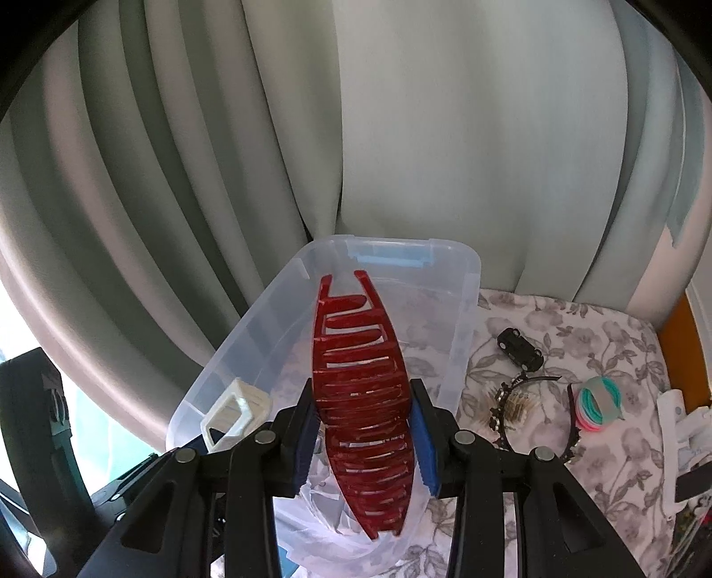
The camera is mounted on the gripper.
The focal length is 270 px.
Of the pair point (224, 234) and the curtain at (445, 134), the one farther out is point (224, 234).
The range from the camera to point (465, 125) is 8.8 inches.
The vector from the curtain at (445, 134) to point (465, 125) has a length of 1.0 inches.
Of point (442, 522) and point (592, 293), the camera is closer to point (442, 522).
